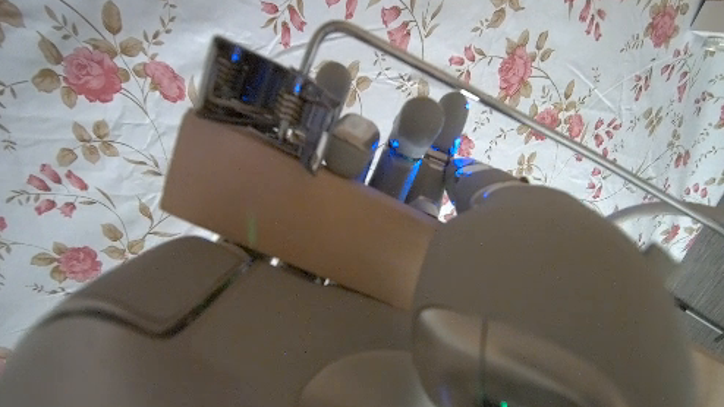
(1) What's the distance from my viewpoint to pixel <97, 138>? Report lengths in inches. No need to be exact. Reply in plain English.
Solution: Seen from the camera, pixel <97, 138> lies at a depth of 14 inches.
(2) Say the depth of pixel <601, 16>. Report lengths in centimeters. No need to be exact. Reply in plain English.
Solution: The range from the camera to pixel <601, 16> is 48 centimeters.
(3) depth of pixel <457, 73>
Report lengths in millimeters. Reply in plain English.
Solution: Pixel <457, 73> sits 446 millimeters from the camera.
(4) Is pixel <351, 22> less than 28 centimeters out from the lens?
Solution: No
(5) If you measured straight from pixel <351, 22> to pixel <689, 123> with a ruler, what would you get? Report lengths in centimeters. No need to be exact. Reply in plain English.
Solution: Measured point to point, pixel <351, 22> and pixel <689, 123> are 73 centimeters apart.
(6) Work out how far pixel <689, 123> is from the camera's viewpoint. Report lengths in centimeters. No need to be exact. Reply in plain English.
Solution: In camera coordinates, pixel <689, 123> has a depth of 66 centimeters.
